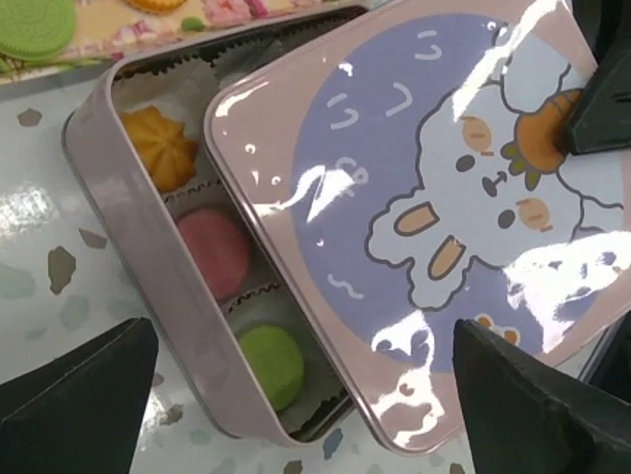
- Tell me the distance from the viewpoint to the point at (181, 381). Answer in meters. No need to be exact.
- 0.27 m.
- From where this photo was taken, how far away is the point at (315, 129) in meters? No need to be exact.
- 0.23 m.
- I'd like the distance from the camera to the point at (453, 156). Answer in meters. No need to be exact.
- 0.25 m.
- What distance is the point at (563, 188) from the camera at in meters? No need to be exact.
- 0.26 m.
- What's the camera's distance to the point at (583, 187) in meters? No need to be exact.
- 0.26 m.
